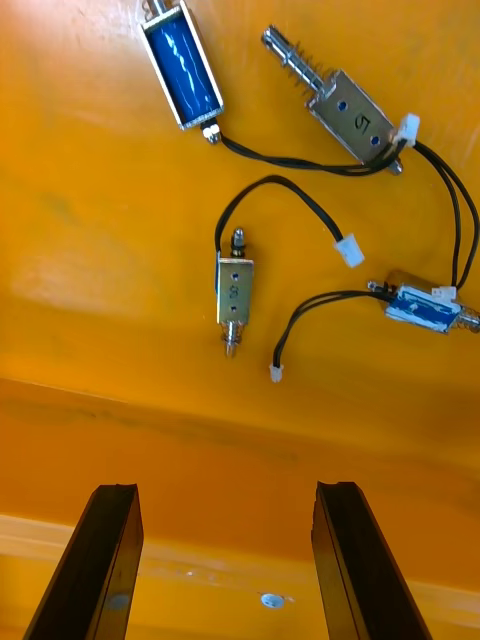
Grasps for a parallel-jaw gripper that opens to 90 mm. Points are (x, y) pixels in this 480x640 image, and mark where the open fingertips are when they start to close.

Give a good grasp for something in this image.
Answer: [[191, 286], [276, 286]]

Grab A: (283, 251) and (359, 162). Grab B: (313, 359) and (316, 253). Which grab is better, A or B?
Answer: A

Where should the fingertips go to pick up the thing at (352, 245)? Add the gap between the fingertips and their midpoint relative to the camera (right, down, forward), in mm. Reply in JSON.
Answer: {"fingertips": [[292, 237], [361, 182]], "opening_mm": 28, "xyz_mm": [32, -33, 132]}

